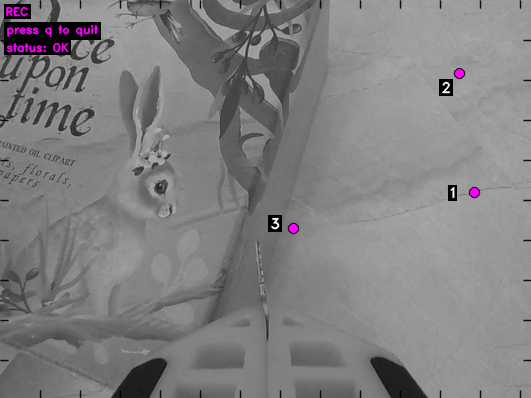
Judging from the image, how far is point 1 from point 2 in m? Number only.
0.070
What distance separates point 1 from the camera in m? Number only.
0.165
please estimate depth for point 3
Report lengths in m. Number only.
0.176
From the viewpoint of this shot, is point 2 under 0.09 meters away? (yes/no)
No.
